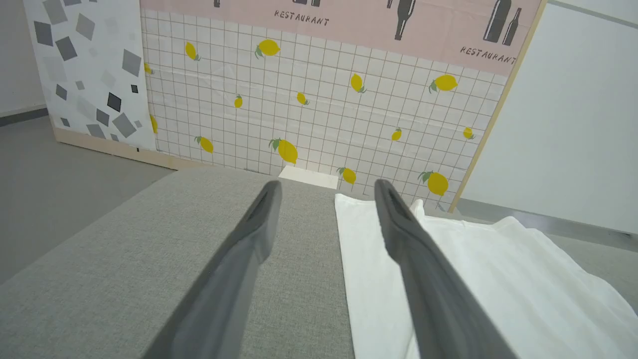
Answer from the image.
Input: Where along the depth axis is the lemon wall at pixel <319, 115>, counting from the camera? Answer in a sentence.
Output: The lemon wall at pixel <319, 115> lies at roughly 900 mm from the camera.
Input: I need to know: is the surface at <506, 149> nearer the camera than the surface at <522, 48> is? Write 1 for yes and 0 for no.
Output: 0
Input: Along the optical axis, what's the offset from the surface at <448, 244> to the surface at <577, 206>? Answer in a sentence.
Output: The additional distance from the camera to the surface at <577, 206>, beyond the surface at <448, 244>, is 726 mm.
Input: What distance separates the surface at <111, 104> from the camera? Answer in a sentence.
Output: The camera is separated from the surface at <111, 104> by 1006 mm.
Input: Less than 200 mm between the lens and the surface at <200, 199>? Write 1 for yes and 0 for no.
Output: 0
Input: Tell me how far into the scene the surface at <53, 124> sits, measured from the camera. Answer in a sentence.
Output: Along the camera's viewing axis, the surface at <53, 124> is 1098 mm out.
Input: I need the actual distance from the lemon wall at pixel <319, 115> to the surface at <506, 149>, not the on-screen one. Answer in a sentence.
Output: In the real scene, the lemon wall at pixel <319, 115> and the surface at <506, 149> are separated by 811 mm, point to point.
Input: Let me check the distance from the surface at <53, 124> to the surface at <111, 104>. Answer in a sentence.
Output: The distance of the surface at <53, 124> from the surface at <111, 104> is about 401 mm.
